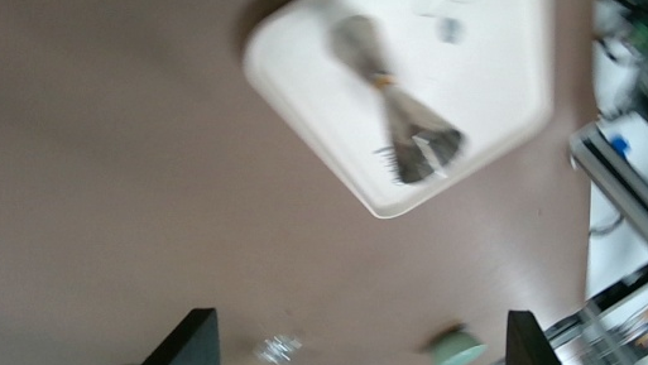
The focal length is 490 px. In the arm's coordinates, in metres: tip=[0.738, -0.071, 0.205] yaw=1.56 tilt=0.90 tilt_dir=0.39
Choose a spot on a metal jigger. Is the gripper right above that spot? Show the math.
Metal jigger: pixel (427, 142)
Spot straight below the gripper: (212, 11)
Gap right in the picture ~ 0.081 m
Gap up in the picture ~ -0.043 m
Picture right, in the arm's axes = (cos(yaw), sin(yaw)) = (cos(1.56), sin(1.56)) = (0.011, 1.000)
Picture up, in the arm's axes = (-sin(yaw), cos(yaw)) = (-1.000, 0.011)
Move = gap right * picture right + gap up * picture up = 0.081 * (0.011, 1.000) + (-0.043) * (-1.000, 0.011) = (0.044, 0.081) m
Target = tip + move = (0.738, -0.071) + (0.044, 0.081) = (0.782, 0.010) m
Length of the move = sqrt(0.044**2 + 0.081**2) = 0.092 m
Lined up (within 0.02 m)? 0.092 >= 0.02, so no
